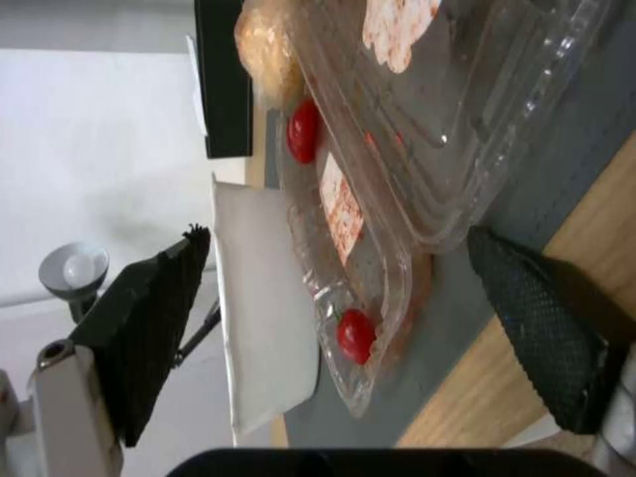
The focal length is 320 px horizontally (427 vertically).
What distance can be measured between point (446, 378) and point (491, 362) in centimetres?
3.1

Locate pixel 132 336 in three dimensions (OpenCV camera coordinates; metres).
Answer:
(-0.047, 0.019, 0.081)

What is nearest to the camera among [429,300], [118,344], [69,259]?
[118,344]

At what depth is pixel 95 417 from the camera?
64 millimetres

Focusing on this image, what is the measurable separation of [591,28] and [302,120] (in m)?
0.212

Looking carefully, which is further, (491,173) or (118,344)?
(491,173)

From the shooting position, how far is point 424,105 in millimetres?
155

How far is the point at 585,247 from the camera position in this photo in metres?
0.096

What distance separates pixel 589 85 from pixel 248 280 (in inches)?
9.87

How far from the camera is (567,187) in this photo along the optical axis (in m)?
0.098

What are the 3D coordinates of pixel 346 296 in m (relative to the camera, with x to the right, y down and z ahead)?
(0.021, 0.034, 0.243)

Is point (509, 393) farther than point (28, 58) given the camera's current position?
No

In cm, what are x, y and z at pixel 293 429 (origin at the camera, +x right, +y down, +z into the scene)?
(-3.5, 20.0, 44.4)

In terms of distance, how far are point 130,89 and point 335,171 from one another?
0.643 meters

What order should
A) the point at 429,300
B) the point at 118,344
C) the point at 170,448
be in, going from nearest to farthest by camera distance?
the point at 118,344
the point at 429,300
the point at 170,448

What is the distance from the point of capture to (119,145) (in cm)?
75.2

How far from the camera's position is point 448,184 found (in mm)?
145

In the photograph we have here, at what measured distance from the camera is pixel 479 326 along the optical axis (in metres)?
0.139

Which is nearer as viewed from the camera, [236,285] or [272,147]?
[236,285]

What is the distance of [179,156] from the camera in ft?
2.672

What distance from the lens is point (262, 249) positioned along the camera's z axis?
0.305 metres

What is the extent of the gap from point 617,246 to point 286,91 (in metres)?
0.269

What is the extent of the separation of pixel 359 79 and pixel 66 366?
0.190 meters
